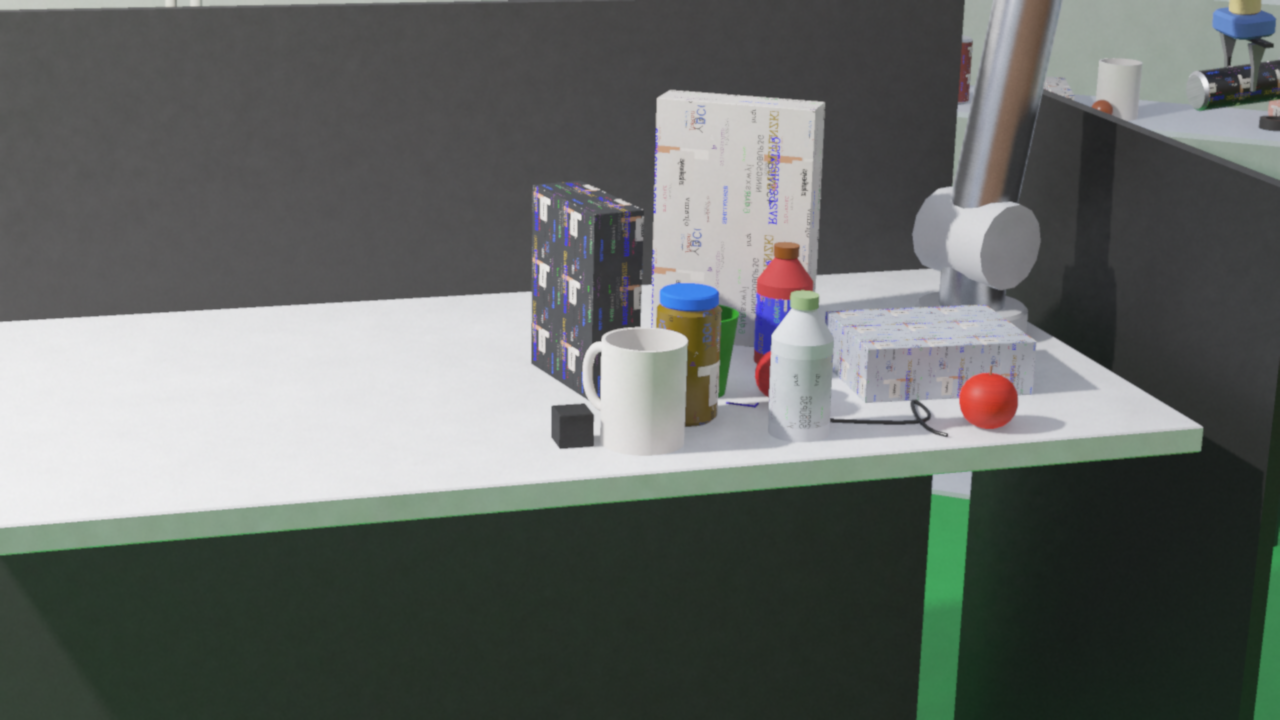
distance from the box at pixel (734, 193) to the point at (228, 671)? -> 0.93 m
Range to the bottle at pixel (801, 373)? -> 2.34 m
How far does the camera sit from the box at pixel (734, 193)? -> 2.64 m
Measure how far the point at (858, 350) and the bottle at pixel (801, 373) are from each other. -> 0.19 m
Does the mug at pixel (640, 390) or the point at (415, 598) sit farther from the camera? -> the point at (415, 598)
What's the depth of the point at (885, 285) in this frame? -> 2.97 m
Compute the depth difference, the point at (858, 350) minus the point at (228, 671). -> -0.42 m
